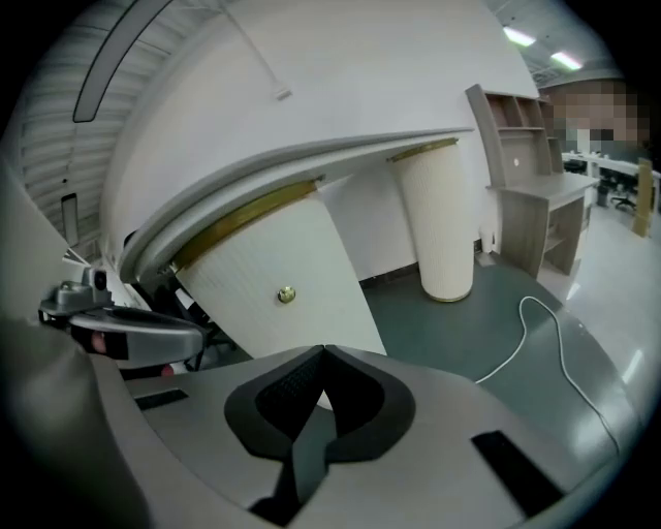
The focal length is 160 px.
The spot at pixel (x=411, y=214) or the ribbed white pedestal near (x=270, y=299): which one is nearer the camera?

The ribbed white pedestal near (x=270, y=299).

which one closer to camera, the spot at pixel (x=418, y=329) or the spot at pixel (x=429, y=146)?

The spot at pixel (x=429, y=146).

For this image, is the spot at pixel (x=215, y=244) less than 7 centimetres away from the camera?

No.

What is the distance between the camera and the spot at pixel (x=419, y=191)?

50.2 centimetres.

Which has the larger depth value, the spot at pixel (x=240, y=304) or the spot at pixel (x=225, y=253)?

The spot at pixel (x=240, y=304).

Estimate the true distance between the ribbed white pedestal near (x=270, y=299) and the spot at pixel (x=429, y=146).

63.0 centimetres.

